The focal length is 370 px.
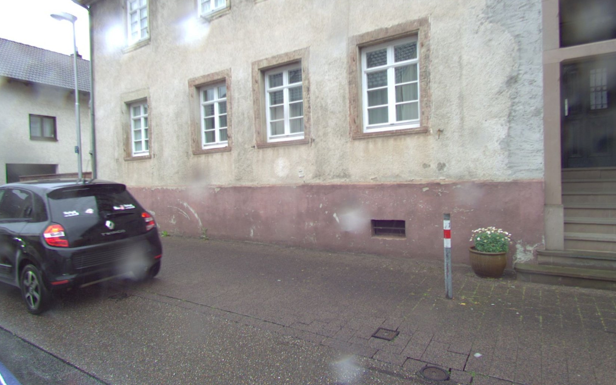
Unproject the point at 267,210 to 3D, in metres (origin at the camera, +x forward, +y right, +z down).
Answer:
(7.36, -0.81, 0.35)

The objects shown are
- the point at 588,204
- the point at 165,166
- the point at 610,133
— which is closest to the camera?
the point at 588,204

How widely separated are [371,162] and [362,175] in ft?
0.88

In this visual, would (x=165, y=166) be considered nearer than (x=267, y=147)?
No

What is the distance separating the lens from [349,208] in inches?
252

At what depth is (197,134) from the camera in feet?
27.9

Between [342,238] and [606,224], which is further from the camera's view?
[342,238]

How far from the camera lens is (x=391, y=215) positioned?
19.8 feet

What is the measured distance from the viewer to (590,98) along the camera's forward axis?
630cm

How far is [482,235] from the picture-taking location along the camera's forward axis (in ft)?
16.6

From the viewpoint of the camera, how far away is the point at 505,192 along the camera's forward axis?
16.9 feet

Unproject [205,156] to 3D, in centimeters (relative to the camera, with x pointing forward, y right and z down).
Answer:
(831, -233, -78)

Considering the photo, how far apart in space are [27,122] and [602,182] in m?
22.8

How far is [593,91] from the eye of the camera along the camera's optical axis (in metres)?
6.19

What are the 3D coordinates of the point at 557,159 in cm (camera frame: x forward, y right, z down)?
(496, 322, -42)

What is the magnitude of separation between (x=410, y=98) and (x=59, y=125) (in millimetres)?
20421

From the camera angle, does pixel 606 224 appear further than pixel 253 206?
No

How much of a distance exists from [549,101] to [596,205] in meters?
1.60

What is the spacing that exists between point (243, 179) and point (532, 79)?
17.1 feet

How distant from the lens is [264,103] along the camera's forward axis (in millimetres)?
7492

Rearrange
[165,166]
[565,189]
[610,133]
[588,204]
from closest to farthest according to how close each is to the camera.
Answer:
1. [565,189]
2. [588,204]
3. [610,133]
4. [165,166]

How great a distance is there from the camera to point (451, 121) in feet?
18.2

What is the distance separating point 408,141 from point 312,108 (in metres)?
1.87
